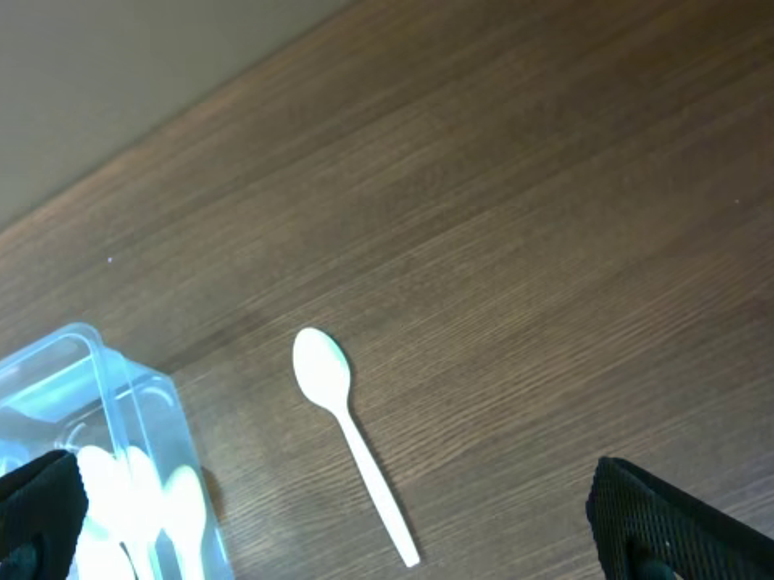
Operator: How far away from the fingertips is the white spoon at pixel <184, 493>?
(1) 0.081 meters
(2) 0.303 meters
(3) 0.157 meters
(4) 0.042 meters
Robot: 2
